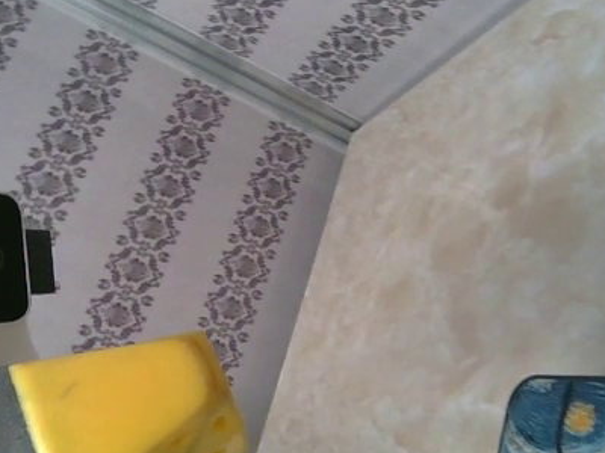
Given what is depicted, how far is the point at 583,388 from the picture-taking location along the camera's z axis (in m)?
0.227

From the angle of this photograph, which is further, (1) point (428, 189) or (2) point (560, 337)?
(1) point (428, 189)

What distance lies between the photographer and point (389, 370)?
19.62 inches

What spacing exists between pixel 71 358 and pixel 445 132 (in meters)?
0.521

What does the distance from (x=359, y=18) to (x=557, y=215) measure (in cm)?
38.9

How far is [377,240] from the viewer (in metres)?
0.626

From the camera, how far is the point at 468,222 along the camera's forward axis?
48.8 centimetres

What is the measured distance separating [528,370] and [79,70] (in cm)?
64.8

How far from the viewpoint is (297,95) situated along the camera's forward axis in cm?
85.2

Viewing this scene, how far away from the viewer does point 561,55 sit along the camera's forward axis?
0.469m

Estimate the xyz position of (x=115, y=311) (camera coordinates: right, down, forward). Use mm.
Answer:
(-227, 104, 709)

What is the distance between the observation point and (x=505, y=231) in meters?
0.438

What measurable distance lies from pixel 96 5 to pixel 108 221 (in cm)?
28.2

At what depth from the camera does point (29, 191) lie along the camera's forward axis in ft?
2.300

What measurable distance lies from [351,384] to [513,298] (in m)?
0.202

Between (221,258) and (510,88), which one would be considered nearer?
(510,88)

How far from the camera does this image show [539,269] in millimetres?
390

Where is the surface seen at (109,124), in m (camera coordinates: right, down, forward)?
(-0.247, -0.130, 0.761)

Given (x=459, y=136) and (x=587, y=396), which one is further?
(x=459, y=136)

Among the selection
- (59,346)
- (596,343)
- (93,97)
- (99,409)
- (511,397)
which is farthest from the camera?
(93,97)

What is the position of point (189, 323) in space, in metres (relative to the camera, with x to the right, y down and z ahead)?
(-0.143, 0.124, 0.743)

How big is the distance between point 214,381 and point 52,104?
708 mm

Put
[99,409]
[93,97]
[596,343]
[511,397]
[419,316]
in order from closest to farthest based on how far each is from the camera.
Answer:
[99,409] → [511,397] → [596,343] → [419,316] → [93,97]
